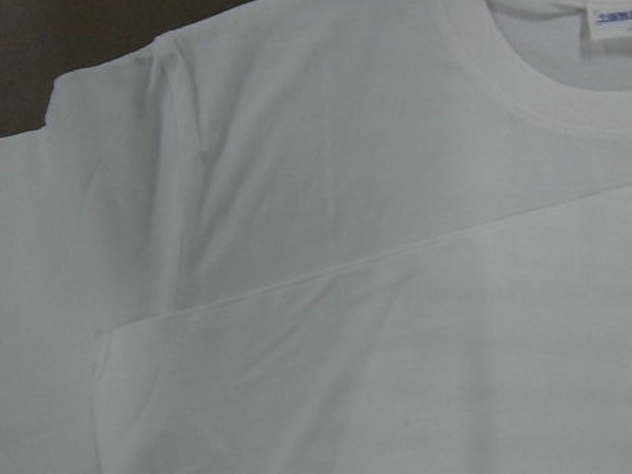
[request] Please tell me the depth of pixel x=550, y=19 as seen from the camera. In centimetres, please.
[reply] ~32.4 cm
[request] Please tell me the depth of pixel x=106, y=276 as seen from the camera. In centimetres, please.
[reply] ~34.0 cm
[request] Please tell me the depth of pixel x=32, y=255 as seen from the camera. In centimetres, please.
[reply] ~35.1 cm
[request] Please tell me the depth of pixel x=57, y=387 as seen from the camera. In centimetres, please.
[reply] ~33.3 cm
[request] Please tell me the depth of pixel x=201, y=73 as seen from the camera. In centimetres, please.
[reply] ~35.4 cm
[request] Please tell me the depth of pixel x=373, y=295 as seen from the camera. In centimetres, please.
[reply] ~31.1 cm
